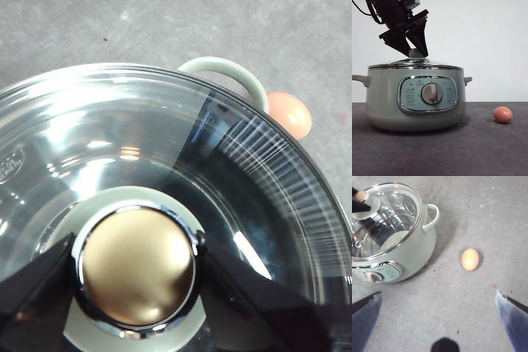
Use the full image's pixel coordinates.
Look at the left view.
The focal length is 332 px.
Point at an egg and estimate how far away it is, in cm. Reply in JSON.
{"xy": [289, 114], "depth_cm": 33.0}
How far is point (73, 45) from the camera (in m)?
0.364
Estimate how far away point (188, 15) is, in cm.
39.2
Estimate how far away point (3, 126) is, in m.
0.182
